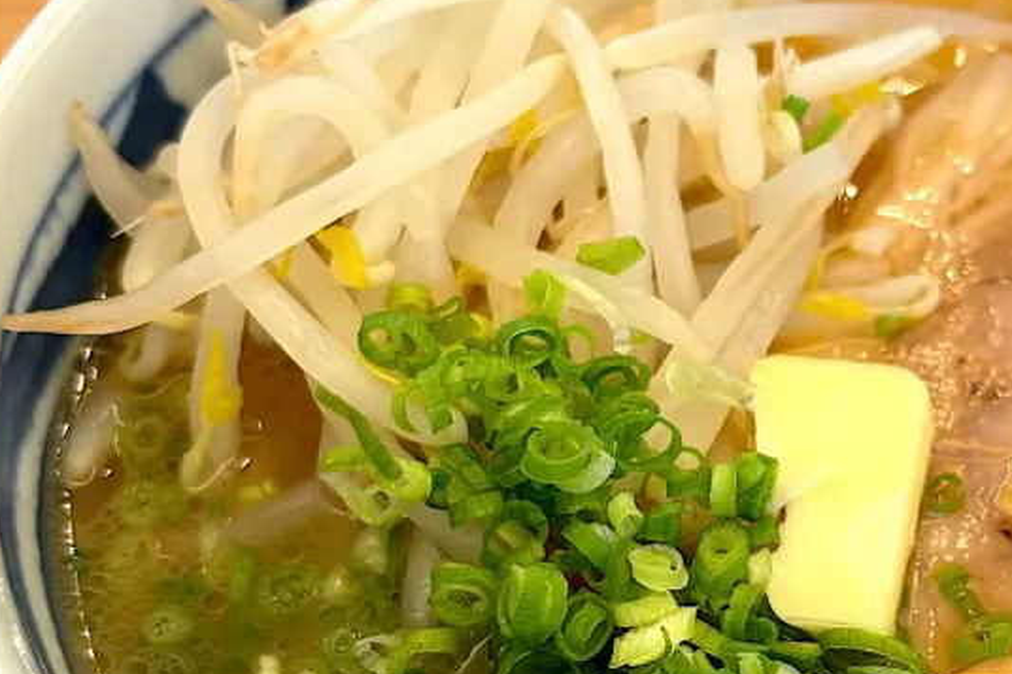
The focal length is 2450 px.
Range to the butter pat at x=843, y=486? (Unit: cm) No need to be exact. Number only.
27
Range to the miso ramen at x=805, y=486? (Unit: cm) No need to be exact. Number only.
27
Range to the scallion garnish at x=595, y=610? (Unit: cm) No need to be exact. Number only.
25
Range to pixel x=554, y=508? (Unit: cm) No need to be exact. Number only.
26
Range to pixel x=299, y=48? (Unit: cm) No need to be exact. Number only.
28
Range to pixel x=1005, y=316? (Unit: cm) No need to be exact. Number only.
30
